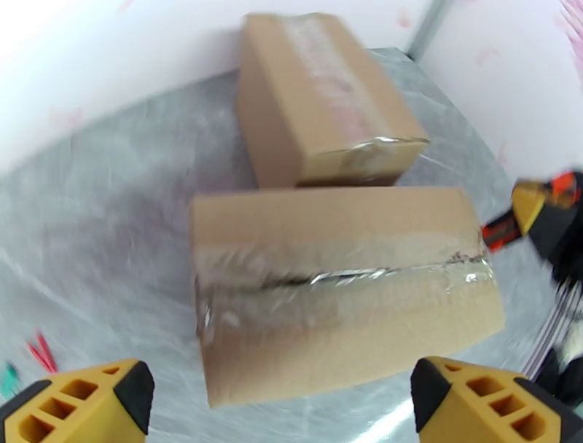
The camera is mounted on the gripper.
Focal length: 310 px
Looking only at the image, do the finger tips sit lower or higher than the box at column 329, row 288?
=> lower
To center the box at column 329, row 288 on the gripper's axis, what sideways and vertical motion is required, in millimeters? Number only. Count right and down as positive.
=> +25, +31
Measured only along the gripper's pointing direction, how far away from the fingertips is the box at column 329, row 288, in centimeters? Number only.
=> 8.7
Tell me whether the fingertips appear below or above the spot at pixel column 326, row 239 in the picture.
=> below
